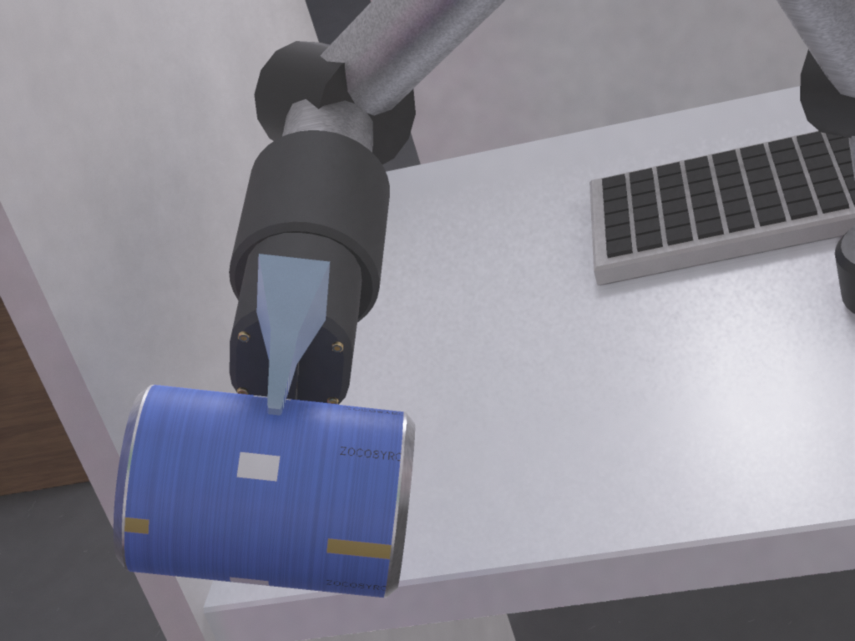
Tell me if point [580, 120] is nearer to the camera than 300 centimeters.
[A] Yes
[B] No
[A]
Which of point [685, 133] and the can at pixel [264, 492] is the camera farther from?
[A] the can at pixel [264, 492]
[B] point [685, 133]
[B]
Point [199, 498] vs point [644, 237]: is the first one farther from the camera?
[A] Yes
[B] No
[B]
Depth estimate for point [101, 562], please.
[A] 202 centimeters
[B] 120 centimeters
[A]
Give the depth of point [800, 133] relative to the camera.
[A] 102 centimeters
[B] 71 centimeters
[A]
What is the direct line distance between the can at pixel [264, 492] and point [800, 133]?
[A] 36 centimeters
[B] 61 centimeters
[B]
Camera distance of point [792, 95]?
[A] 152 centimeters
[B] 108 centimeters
[B]
